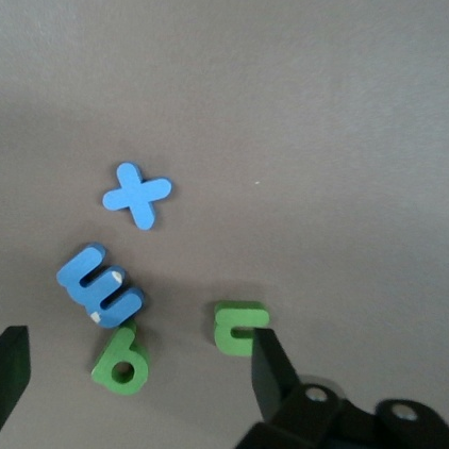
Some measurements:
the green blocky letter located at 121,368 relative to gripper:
1.1 cm to the left, 2.3 cm down, 3.3 cm forward.
